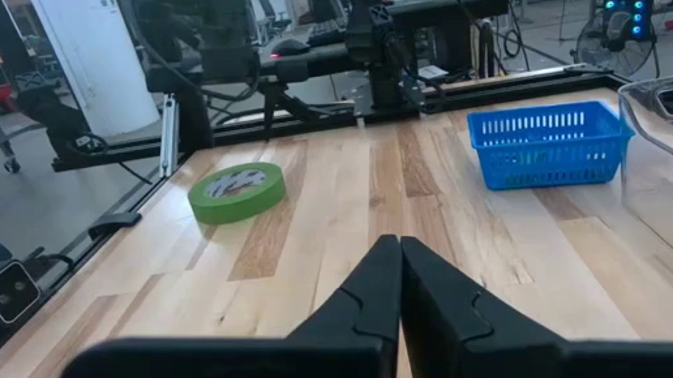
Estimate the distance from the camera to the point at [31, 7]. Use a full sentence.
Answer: The scene depth at the point at [31, 7] is 343.1 cm.
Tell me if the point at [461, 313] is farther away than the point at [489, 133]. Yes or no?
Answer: no
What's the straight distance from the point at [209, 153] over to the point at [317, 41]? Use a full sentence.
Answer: Going straight from the point at [209, 153] to the point at [317, 41] covers 59.9 cm.
